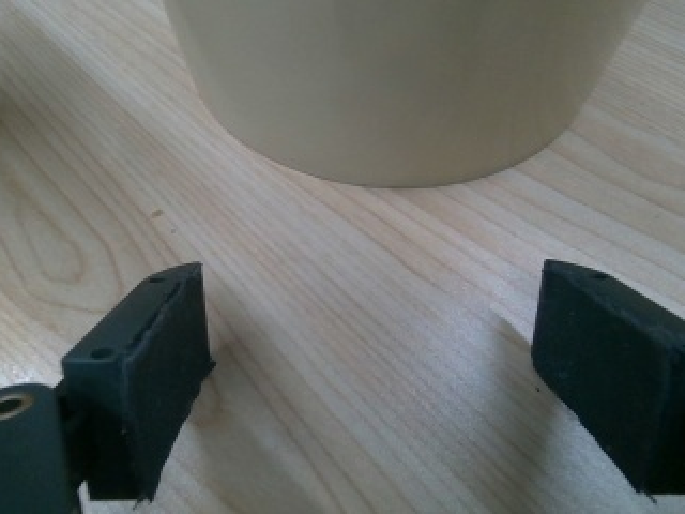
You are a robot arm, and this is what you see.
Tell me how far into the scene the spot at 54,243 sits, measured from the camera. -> 4.6in.
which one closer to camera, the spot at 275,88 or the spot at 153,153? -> The spot at 275,88.
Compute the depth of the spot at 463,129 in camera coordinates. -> 4.4in.
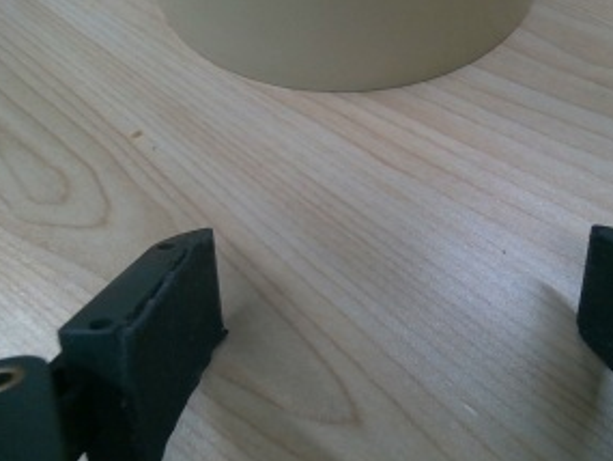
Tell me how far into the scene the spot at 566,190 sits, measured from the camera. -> 4.4in.
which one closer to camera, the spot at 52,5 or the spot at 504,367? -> The spot at 504,367.
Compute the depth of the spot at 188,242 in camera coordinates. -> 3.1in.
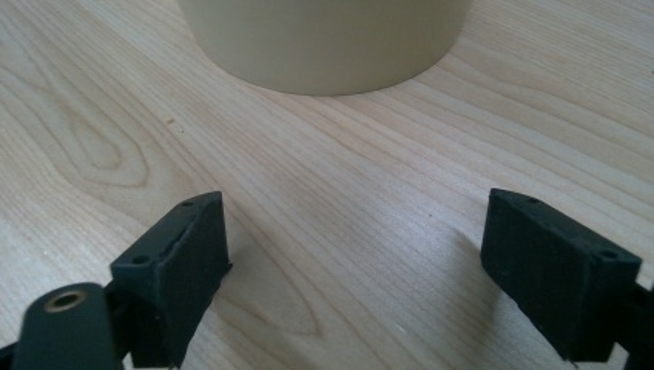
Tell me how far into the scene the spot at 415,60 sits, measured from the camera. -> 5.2in.
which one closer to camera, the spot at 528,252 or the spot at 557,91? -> The spot at 528,252.
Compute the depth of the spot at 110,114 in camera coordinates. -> 5.1in.
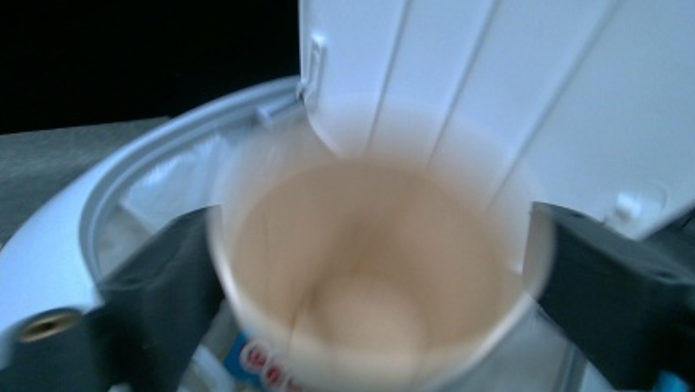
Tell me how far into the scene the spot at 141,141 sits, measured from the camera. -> 6.0in.
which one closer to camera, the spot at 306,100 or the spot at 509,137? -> The spot at 509,137.
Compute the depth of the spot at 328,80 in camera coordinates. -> 7.4in.
